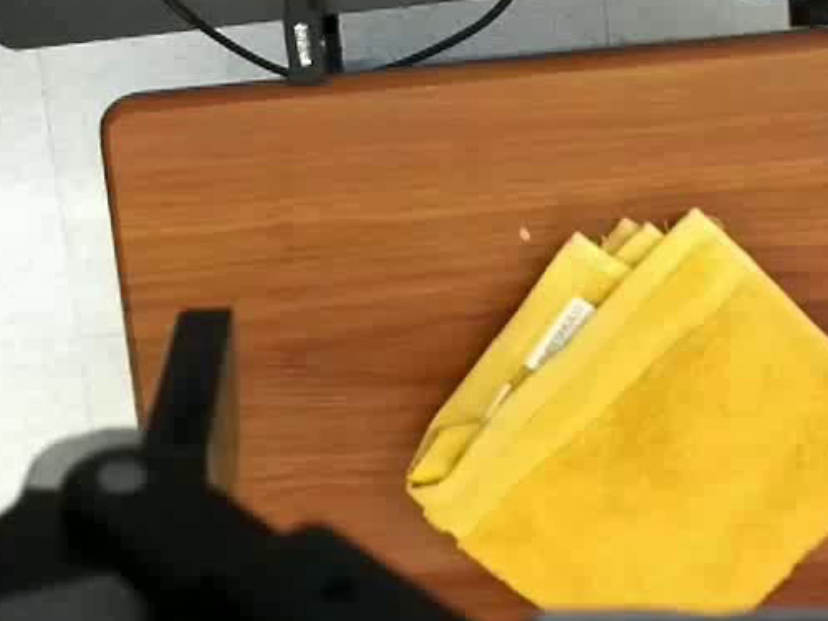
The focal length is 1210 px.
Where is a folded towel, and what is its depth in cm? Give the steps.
Position in the image: (676, 436)
Edges: (505, 583), (789, 298)
Apparent size = sqrt((789 - 505)^2 + (583 - 298)^2) = 402 px
Physical size: about 18.8 cm
Depth = focal length * physical size / apparent size = 1210 * 18.8 / 402 = 56.6 cm
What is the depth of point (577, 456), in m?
0.570
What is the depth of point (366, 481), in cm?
59.7
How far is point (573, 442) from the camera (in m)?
0.569
